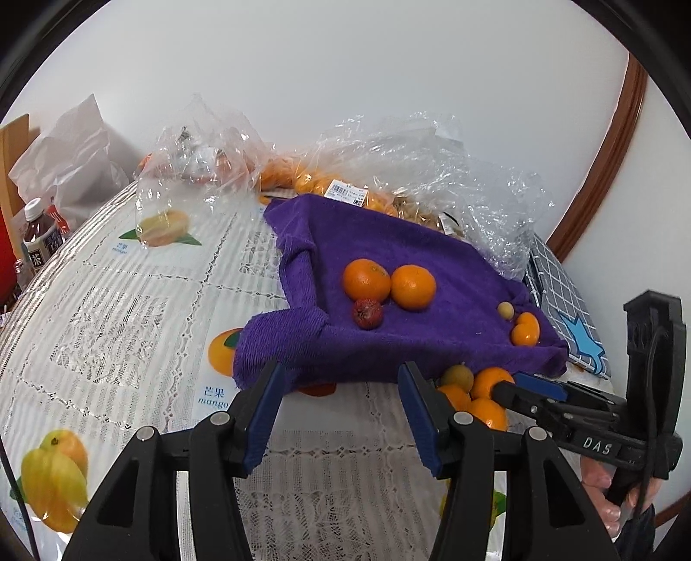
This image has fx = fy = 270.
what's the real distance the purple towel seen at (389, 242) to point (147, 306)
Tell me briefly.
I'd say 28.1 cm.
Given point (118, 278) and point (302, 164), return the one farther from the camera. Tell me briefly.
Point (302, 164) lies farther out.
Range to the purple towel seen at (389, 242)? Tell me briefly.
33.3 cm, roughly.
